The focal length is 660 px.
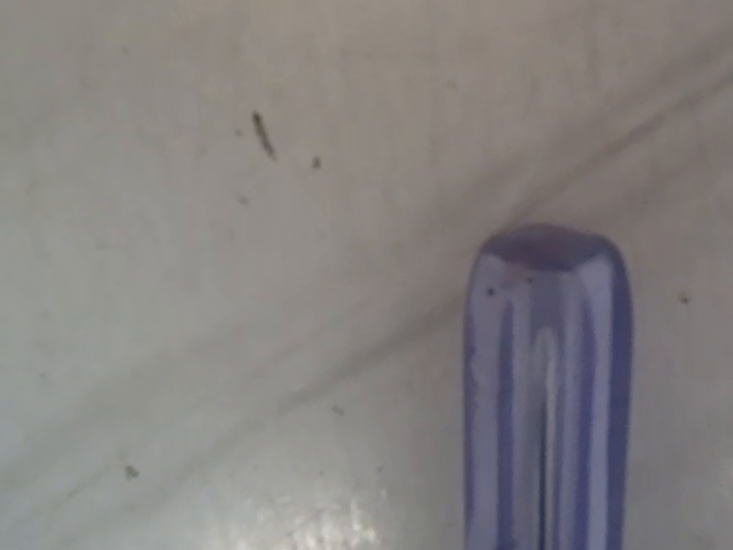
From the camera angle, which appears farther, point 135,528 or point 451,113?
point 135,528

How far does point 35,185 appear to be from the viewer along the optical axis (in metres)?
0.096

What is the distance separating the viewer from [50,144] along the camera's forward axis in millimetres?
95

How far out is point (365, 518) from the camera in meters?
0.093

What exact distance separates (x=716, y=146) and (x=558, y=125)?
0.019 m

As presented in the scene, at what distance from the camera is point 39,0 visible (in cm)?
9.2

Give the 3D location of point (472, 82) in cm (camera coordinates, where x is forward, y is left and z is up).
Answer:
(7.9, -1.3, 2.1)

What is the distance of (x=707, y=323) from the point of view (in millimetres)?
76

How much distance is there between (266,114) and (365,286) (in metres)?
0.022

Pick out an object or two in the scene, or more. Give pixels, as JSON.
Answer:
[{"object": "small screwdriver", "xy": [547, 462]}]

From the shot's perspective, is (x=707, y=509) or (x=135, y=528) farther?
(x=135, y=528)

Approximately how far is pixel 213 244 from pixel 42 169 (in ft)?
0.072

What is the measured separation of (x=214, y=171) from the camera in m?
0.090

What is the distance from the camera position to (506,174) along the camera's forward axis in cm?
8.0

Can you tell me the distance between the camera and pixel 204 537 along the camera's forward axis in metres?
0.100

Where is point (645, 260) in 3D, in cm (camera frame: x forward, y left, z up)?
(7.7, -3.4, 0.2)

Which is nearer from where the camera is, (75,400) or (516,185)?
(516,185)

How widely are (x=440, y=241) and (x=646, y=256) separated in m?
0.026
